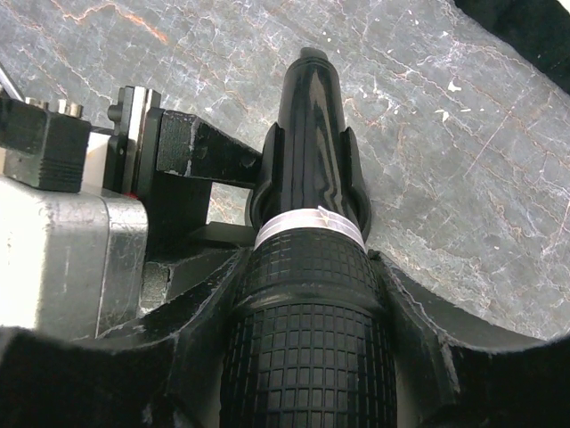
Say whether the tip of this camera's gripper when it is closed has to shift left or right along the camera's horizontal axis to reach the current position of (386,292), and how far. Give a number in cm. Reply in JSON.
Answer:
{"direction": "right", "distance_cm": 1.9}

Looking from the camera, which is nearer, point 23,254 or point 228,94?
point 23,254

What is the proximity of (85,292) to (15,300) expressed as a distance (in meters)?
0.012

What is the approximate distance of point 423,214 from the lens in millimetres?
334

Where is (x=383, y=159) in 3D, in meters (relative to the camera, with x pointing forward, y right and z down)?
(0.340, 0.089, -0.049)

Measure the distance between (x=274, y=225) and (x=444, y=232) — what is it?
0.251 meters

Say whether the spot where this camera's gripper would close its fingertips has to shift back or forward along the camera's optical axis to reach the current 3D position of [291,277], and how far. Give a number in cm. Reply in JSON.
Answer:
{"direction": "back", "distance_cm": 4.8}

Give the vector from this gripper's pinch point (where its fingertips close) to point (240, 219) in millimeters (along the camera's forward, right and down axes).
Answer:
(231, -53, -12)

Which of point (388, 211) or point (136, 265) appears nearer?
point (136, 265)

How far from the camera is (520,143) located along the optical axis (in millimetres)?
308

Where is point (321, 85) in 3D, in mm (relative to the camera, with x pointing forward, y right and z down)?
(189, 18, -64)

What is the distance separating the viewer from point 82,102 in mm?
418

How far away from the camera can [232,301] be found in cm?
10.9

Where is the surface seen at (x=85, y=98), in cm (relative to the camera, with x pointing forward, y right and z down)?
(41.7, -20.8, -12.0)

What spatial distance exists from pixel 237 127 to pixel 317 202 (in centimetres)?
26.5

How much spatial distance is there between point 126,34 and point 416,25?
0.284 m

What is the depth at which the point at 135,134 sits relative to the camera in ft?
0.460

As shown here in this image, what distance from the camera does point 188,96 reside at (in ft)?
1.265

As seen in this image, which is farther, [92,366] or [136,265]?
[136,265]

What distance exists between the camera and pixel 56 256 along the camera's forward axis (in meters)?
0.080

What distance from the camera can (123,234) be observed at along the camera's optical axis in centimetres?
9.0

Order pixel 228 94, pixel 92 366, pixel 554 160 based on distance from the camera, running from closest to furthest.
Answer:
pixel 92 366, pixel 554 160, pixel 228 94

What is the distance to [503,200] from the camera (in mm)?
315

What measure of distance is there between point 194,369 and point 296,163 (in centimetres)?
8.9

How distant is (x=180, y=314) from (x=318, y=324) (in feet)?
0.103

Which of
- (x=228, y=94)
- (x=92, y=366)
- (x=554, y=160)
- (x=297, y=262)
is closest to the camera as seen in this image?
(x=92, y=366)

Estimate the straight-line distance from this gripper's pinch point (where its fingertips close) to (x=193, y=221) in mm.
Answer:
69
